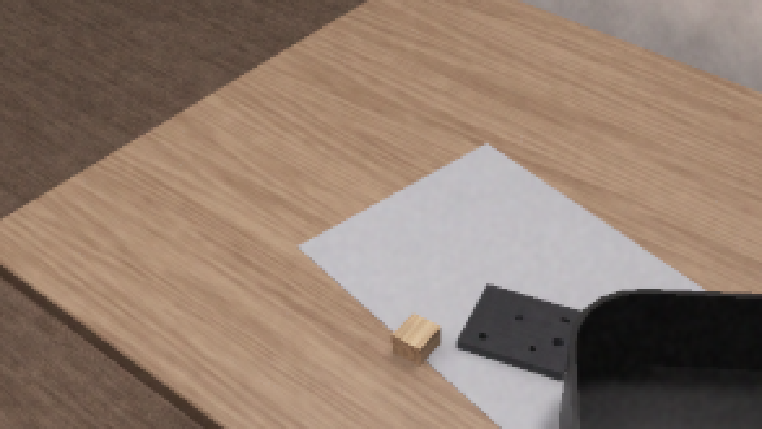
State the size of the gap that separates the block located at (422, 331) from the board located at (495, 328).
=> Around 14 mm
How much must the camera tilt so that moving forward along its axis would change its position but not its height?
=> Around 41°
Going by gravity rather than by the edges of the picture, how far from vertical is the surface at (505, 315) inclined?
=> Around 89°
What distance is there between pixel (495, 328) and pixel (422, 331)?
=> Around 64 mm
